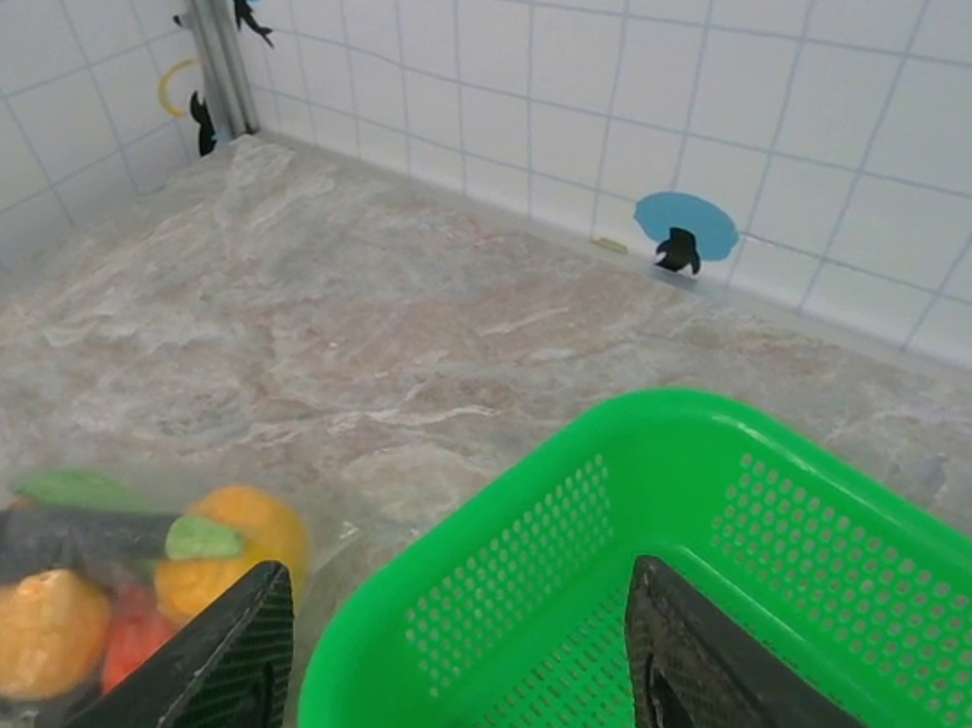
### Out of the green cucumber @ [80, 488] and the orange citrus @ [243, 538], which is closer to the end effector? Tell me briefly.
Nearer: the orange citrus

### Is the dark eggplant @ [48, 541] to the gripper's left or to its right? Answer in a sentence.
It's left for the dark eggplant @ [48, 541].

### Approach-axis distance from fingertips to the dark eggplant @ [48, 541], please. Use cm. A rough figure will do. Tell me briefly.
The dark eggplant @ [48, 541]: 20 centimeters.

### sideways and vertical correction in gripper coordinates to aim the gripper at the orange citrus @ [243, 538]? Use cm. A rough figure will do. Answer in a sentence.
Aligning the claw with the orange citrus @ [243, 538] in the tool frame takes 10 centimeters to the left and 15 centimeters down.

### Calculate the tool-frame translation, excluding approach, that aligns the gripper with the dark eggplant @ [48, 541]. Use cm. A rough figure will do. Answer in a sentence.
The sideways and vertical offset from the gripper's axis to the dark eggplant @ [48, 541] is 20 centimeters to the left and 17 centimeters down.

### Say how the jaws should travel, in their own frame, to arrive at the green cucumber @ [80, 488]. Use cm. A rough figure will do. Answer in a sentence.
Shift 21 centimeters to the left, 17 centimeters down and 23 centimeters forward.

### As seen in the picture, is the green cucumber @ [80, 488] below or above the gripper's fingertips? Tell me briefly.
In the picture, the green cucumber @ [80, 488] is above the gripper's fingertips.

